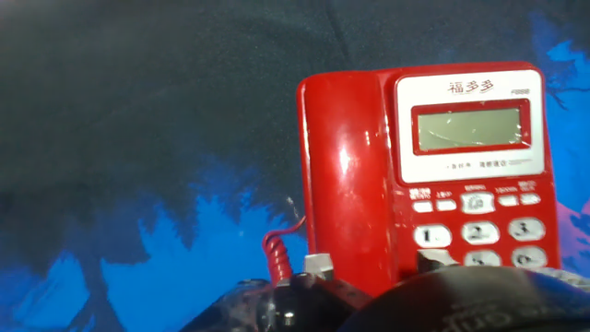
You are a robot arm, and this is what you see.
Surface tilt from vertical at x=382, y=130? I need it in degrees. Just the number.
69
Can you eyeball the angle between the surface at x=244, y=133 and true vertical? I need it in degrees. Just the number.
90
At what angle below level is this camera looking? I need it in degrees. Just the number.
78
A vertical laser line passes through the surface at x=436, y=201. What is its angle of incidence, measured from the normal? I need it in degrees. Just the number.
10
